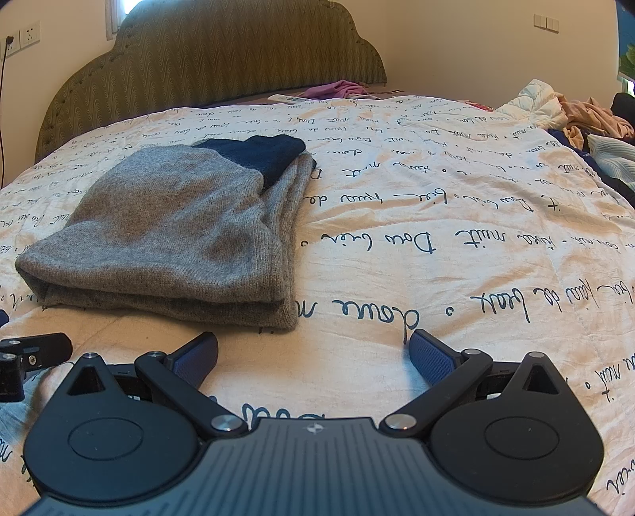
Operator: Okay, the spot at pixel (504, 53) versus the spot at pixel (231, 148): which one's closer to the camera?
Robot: The spot at pixel (231, 148).
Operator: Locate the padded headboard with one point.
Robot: (222, 60)
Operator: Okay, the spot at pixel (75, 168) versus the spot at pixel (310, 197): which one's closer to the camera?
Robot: The spot at pixel (310, 197).
